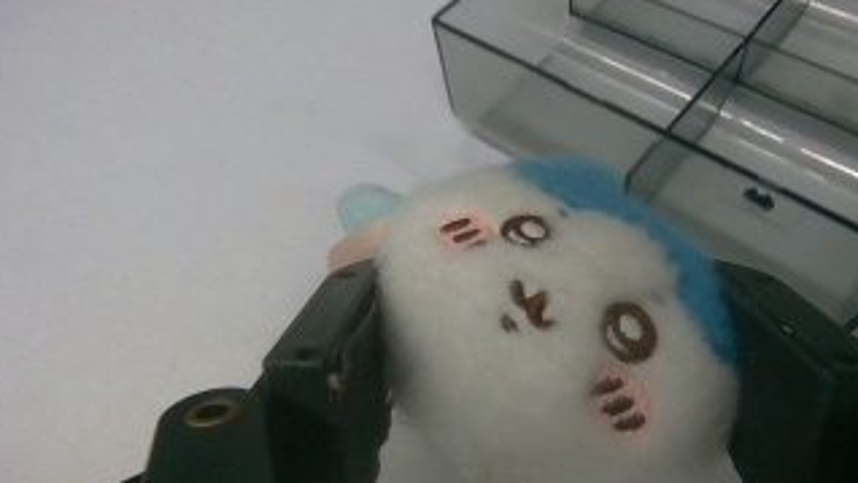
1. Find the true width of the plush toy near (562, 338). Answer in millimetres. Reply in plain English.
The width of the plush toy near (562, 338) is 54 mm.
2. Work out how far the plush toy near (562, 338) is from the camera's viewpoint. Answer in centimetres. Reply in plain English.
The camera sees the plush toy near (562, 338) at a depth of 6.8 cm.
